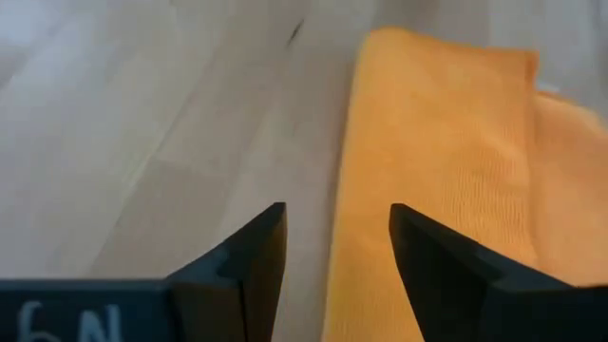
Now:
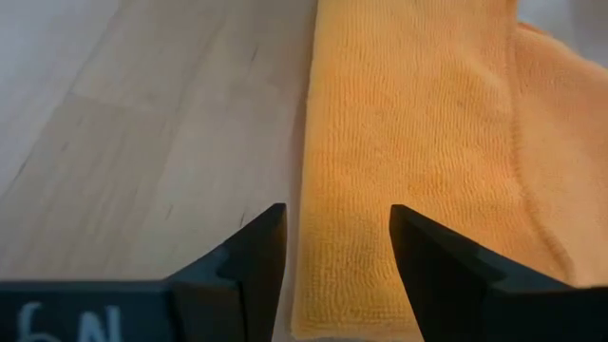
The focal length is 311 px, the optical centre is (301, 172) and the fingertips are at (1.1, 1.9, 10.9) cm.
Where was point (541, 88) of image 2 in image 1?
[561, 157]
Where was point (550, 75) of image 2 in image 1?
[571, 144]
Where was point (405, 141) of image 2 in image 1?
[424, 207]
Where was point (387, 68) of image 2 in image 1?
[406, 141]
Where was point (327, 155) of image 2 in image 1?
[353, 220]
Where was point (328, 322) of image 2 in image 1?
out of view
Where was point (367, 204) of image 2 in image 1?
[385, 265]
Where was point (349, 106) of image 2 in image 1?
[372, 177]
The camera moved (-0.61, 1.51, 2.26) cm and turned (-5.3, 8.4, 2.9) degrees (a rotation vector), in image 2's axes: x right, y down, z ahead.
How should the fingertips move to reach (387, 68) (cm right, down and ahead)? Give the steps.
Match in image 1: (406, 141)
Lens distortion: small
Corrected for the turn = (406, 141) rotated by (5.3, -8.4, -2.9) degrees = (356, 109)
Parallax in y = 109 − 68 = 41 px
Pixels from centre = 109 − 172 = -63 px
Depth = (focal length × move down − pixels from centre × move ahead) ÷ parallax = (311 × 1.51 − (-63) × 2.26) ÷ 41 = (469.61 − (-142.38)) ÷ 41 = 611.99 ÷ 41 = 14.9 cm
Right of the camera = (x − centre x) × depth ÷ focal length = (387 − 301) × 14.9 ÷ 311 = 4.1 cm
Down from the camera = (y − centre y) × depth ÷ focal length = (68 − 172) × 14.9 ÷ 311 = -5.0 cm
Offset = (right, down, depth) − fingertips = (4.1, -5.0, 14.9) − (1.1, 1.9, 10.9) = (3.0, -6.9, 4.0) cm
Would the fingertips close on that exact spot? no
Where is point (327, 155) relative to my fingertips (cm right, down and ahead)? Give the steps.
Match in image 1: (353, 220)
Lens distortion: small
Corrected for the turn = (353, 220) rotated by (5.3, -8.4, -2.9) degrees = (308, 189)
Parallax in y = 189 − 155 = 34 px
Pixels from centre = 189 − 172 = 17 px
Depth = (focal length × move down − pixels from centre × move ahead) ÷ parallax = (311 × 1.51 − 17 × 2.26) ÷ 34 = (469.61 − 38.42) ÷ 34 = 431.19 ÷ 34 = 12.7 cm
Right of the camera = (x − centre x) × depth ÷ focal length = (327 − 301) × 12.7 ÷ 311 = 1.1 cm
Down from the camera = (y − centre y) × depth ÷ focal length = (155 − 172) × 12.7 ÷ 311 = -0.7 cm
Offset = (right, down, depth) − fingertips = (1.1, -0.7, 12.7) − (1.1, 1.9, 10.9) = (0.0, -2.6, 1.8) cm
Would the fingertips close on that exact spot? no
